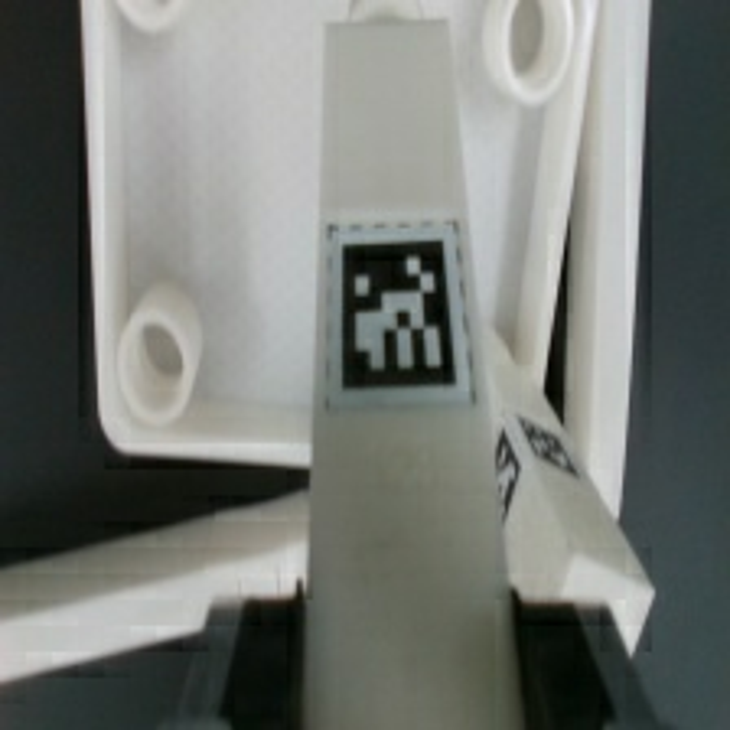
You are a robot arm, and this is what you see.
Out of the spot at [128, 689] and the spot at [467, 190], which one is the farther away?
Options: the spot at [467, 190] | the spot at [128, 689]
the spot at [128, 689]
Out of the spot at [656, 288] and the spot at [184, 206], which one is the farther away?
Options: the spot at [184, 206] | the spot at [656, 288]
the spot at [656, 288]
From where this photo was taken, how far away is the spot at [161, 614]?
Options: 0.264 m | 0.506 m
0.264 m
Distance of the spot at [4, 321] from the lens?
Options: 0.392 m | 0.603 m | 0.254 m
0.254 m
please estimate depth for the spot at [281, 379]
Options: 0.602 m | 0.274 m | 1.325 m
0.274 m
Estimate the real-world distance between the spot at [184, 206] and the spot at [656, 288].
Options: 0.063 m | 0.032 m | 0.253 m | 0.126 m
0.253 m
